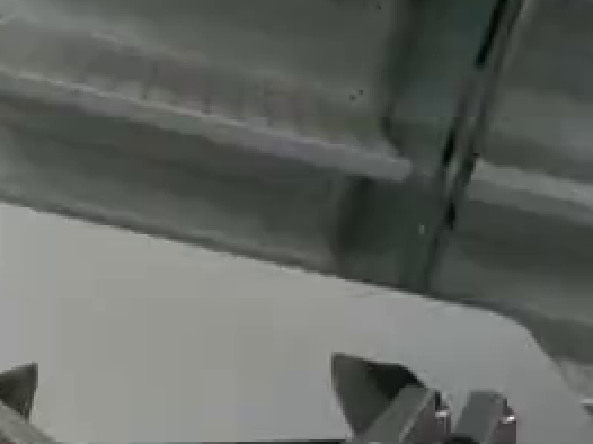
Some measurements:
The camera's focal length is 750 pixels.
Question: From this vantage point, how far off is the spot at pixel (84, 5)?
Answer: about 1.54m

Question: How far is the spot at pixel (204, 384) located from the spot at pixel (37, 64)?
Answer: about 1.02m

Question: What's the camera's distance to the spot at pixel (59, 55)?
Answer: about 1.40m

Question: Depth reading at the spot at pixel (479, 176)?
Answer: about 1.31m

Question: Which is closest to the camera between the spot at pixel (204, 384) and the spot at pixel (37, 64)?
Answer: the spot at pixel (204, 384)

